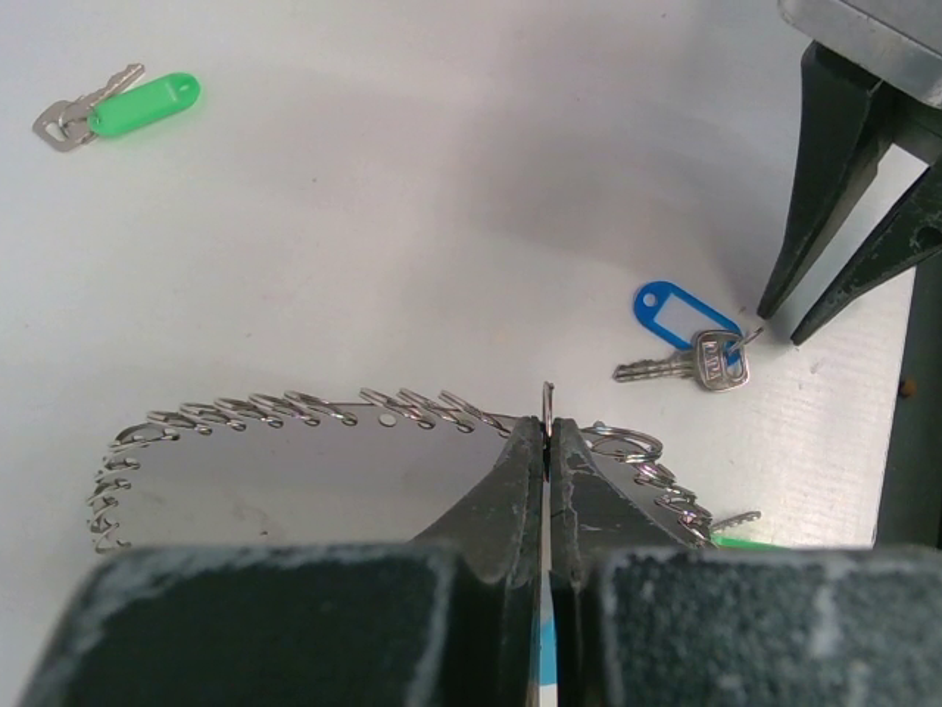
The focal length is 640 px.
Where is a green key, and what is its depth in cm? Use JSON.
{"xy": [164, 96], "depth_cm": 27.8}
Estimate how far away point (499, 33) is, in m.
0.300
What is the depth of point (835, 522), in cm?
24.1
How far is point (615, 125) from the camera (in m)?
0.288
